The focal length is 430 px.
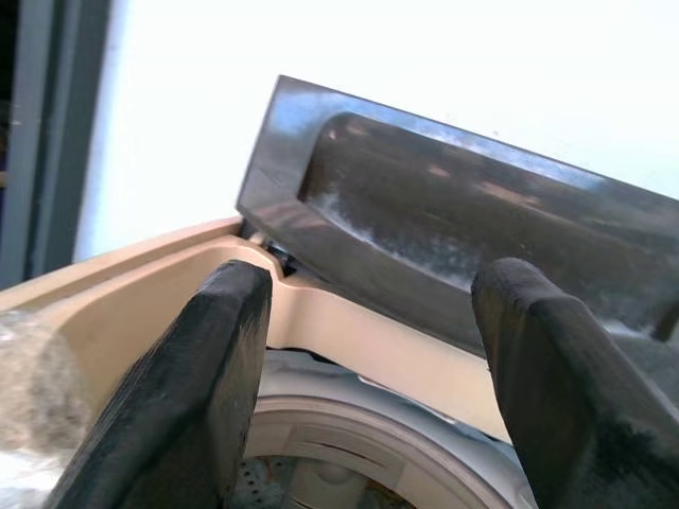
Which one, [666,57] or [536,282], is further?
[666,57]

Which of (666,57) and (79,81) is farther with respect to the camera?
(79,81)

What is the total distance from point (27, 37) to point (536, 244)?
28.79 inches

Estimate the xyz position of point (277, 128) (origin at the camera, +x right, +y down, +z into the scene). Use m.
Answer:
(-0.060, -0.118, 0.425)

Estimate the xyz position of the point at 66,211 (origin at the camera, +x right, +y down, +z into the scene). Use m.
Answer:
(-0.455, -0.061, 0.715)

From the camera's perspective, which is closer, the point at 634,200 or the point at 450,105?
the point at 634,200

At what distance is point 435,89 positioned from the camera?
0.533 metres

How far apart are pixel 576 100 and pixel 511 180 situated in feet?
0.631

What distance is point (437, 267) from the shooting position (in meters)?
0.396

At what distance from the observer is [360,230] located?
415mm

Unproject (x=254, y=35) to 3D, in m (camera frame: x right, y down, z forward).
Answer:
(-0.118, -0.297, 0.599)

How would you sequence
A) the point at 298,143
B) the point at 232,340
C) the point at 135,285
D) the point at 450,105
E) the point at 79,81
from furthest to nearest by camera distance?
the point at 79,81
the point at 450,105
the point at 298,143
the point at 135,285
the point at 232,340

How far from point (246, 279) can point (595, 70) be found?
540 millimetres

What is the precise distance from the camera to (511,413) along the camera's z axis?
8.2 cm

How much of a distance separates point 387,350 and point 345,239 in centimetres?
11.4

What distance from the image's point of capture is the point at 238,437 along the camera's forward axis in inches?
2.85

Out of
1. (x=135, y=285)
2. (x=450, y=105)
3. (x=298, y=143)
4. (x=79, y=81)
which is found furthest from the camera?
(x=79, y=81)

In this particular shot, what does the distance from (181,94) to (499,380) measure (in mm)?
659

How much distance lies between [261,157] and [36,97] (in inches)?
17.63

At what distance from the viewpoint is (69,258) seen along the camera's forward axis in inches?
29.11

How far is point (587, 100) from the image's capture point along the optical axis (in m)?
0.486

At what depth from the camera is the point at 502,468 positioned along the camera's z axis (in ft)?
1.342

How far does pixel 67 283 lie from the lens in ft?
0.886
